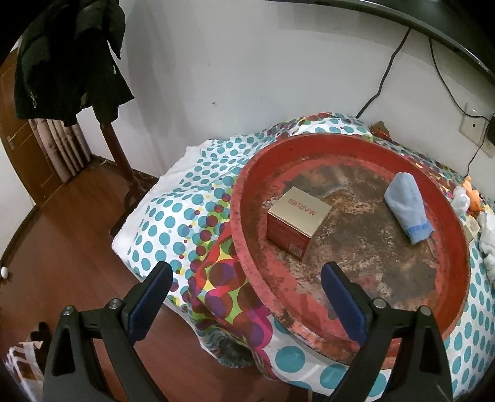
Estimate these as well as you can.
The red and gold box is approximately 44 mm in width.
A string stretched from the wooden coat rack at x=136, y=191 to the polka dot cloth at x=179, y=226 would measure 719 mm.
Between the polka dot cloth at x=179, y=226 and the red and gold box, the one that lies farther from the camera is the polka dot cloth.
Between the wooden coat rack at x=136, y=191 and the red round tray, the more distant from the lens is the wooden coat rack.
